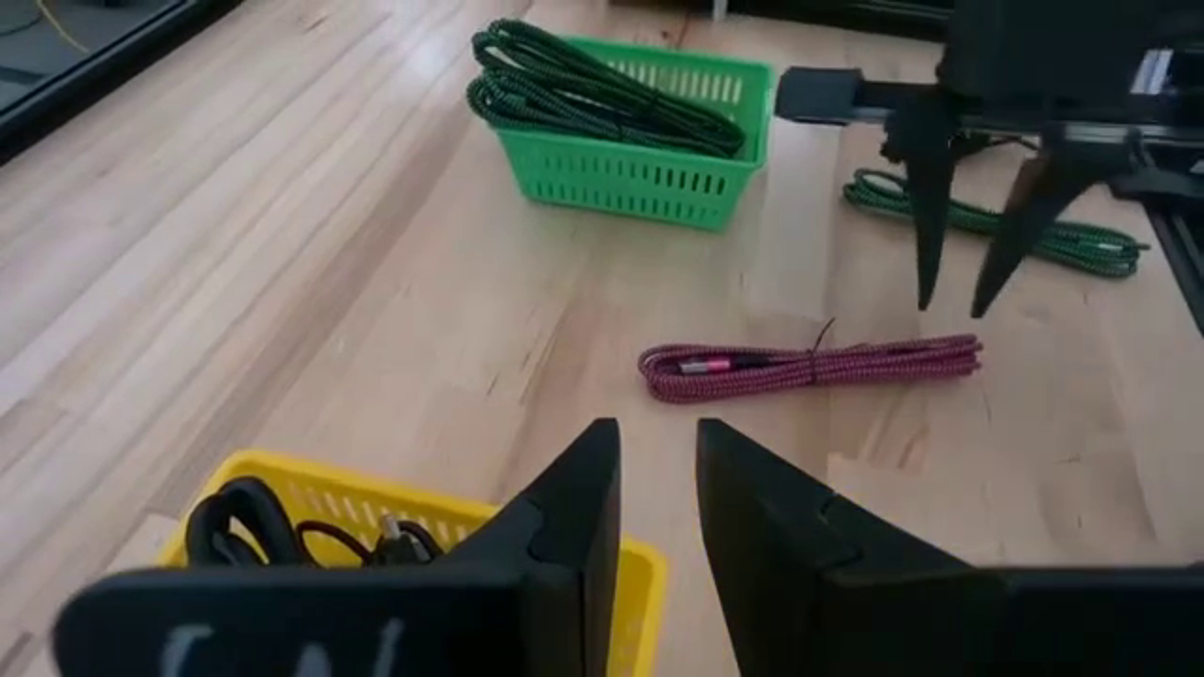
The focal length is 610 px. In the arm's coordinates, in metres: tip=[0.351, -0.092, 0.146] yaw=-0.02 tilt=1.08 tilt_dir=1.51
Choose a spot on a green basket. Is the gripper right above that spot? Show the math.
Green basket: at (674, 187)
Where the gripper would land: (619, 632)
Gap right in the picture ≈ 0.034 m
Gap up in the picture ≈ 0.234 m
Picture right, in the arm's axes = (cos(yaw), sin(yaw)) = (cos(-0.02), sin(-0.02)) = (1.000, -0.020)
Picture up, in the arm's axes = (-sin(yaw), cos(yaw)) = (0.020, 1.000)
Move = gap right × picture right + gap up × picture up = 0.034 × (1.000, -0.020) + 0.234 × (0.020, 1.000) = (0.039, 0.233) m
Goal = tip + move = (0.351, -0.092) + (0.039, 0.233) = (0.390, 0.141) m
Distance to move = √(0.039² + 0.233²) = 0.236 m
Lined up (within 0.02 m)? 0.236 ≥ 0.02, so no
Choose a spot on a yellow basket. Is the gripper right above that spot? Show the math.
Yellow basket: at (328, 495)
Where the gripper would land: (619, 632)
Gap right in the picture ≈ -0.099 m
Gap up in the picture ≈ 0.041 m
Picture right, in the arm's axes = (cos(yaw), sin(yaw)) = (cos(-0.02), sin(-0.02)) = (1.000, -0.020)
Picture up, in the arm's axes = (-sin(yaw), cos(yaw)) = (0.020, 1.000)
Move = gap right × picture right + gap up × picture up = -0.099 × (1.000, -0.020) + 0.041 × (0.020, 1.000) = (-0.098, 0.043) m
Goal = tip + move = (0.351, -0.092) + (-0.098, 0.043) = (0.253, -0.049) m
Distance to move = √((-0.098)² + 0.043²) = 0.107 m
Lined up (within 0.02 m)? 0.107 ≥ 0.02, so no
